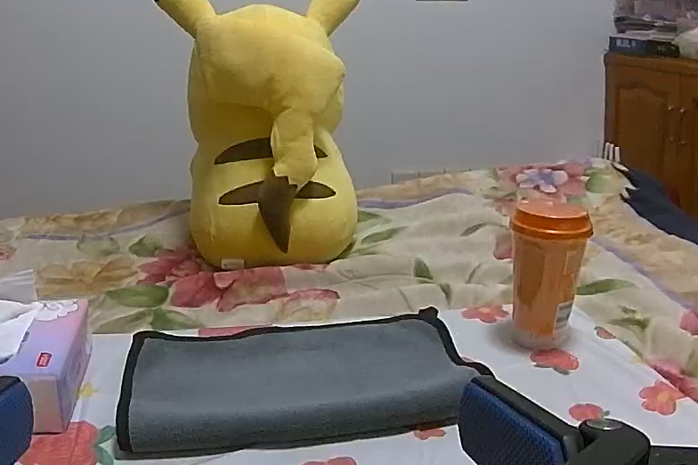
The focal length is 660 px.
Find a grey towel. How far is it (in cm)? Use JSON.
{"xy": [325, 382], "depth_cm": 53.7}
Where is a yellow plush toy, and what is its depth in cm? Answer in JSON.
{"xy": [271, 181], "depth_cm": 83.7}
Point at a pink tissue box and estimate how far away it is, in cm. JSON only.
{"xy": [53, 354], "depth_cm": 51.4}
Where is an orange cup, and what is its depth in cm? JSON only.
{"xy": [547, 233], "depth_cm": 55.6}
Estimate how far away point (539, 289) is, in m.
0.577
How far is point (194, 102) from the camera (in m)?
0.924
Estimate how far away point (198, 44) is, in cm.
84.2
